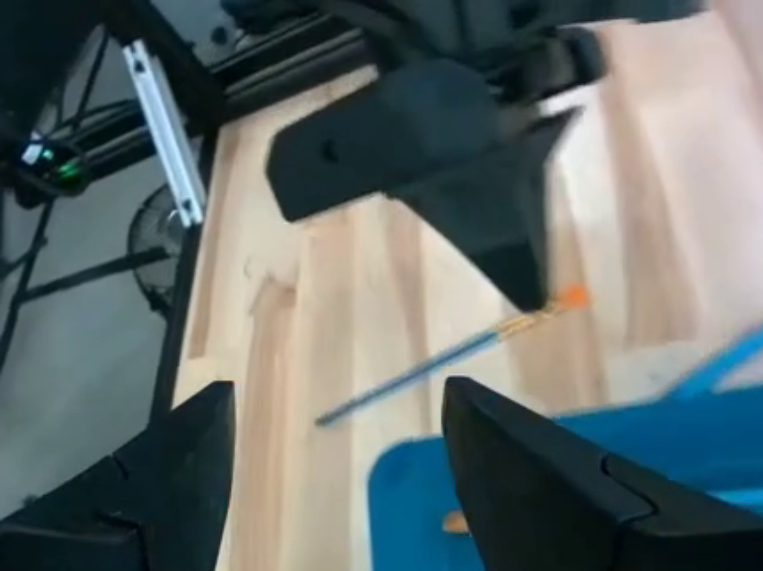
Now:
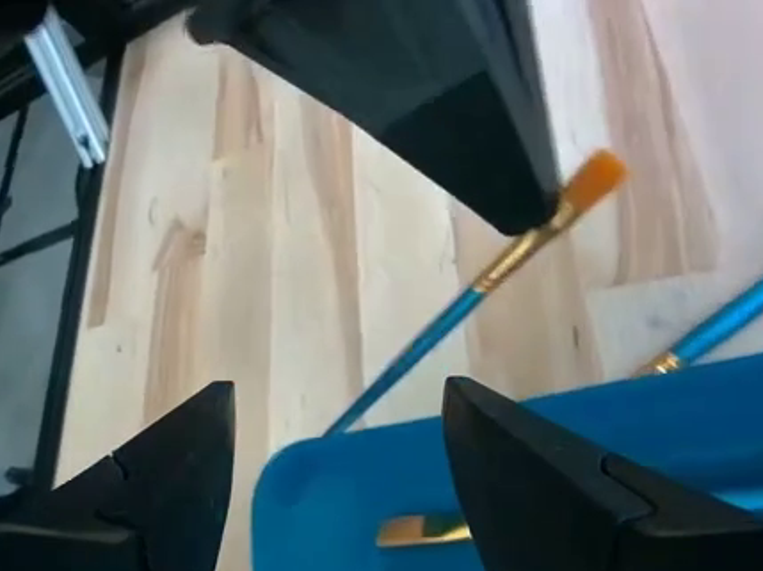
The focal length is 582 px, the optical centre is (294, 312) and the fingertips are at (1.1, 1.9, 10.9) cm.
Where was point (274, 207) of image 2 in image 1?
[356, 274]
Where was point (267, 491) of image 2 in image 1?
[380, 483]
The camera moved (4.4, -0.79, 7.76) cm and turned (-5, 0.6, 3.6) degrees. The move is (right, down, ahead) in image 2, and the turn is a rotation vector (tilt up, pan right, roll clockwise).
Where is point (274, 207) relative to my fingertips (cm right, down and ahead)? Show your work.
Same point in image 1: (356, 274)
Lens distortion: small
Corrected for the turn = (356, 274) rotated by (5, -0.6, -3.6) degrees = (346, 219)
Disparity in x = 346 - 274 = 72 px
Pixels from centre = 346 - 294 = 52 px
Depth = (focal length * move right - pixels from centre * move ahead) / disparity = (582 * 4.4 - 52 * 7.76) / 72 = (2560.8 - 403.52) / 72 = 2157.28 / 72 = 30.0 cm
Right of the camera = (x - centre x) * depth / focal length = (274 - 294) * 30.0 / 582 = -1.0 cm
Down from the camera = (y - centre y) * depth / focal length = (207 - 312) * 30.0 / 582 = -5.4 cm
From the fingertips = (right, down, depth) - fingertips = (-1.0, -5.4, 30.0) - (1.1, 1.9, 10.9) = (-2.1, -7.3, 19.1) cm
Would closing now pinch that exact spot? no
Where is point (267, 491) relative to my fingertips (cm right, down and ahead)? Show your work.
Same point in image 1: (380, 483)
Lens distortion: small
Corrected for the turn = (380, 483) rotated by (5, -0.6, -3.6) degrees = (381, 424)
Disparity in x = 381 - 267 = 114 px
Pixels from centre = 381 - 294 = 87 px
Depth = (focal length * move right - pixels from centre * move ahead) / disparity = (582 * 4.4 - 87 * 7.76) / 114 = (2560.8 - 675.12) / 114 = 1885.68 / 114 = 16.5 cm
Right of the camera = (x - centre x) * depth / focal length = (267 - 294) * 16.5 / 582 = -0.8 cm
Down from the camera = (y - centre y) * depth / focal length = (491 - 312) * 16.5 / 582 = 5.1 cm
From the fingertips = (right, down, depth) - fingertips = (-0.8, 5.1, 16.5) - (1.1, 1.9, 10.9) = (-1.9, 3.2, 5.6) cm
Would closing now pinch that exact spot? no
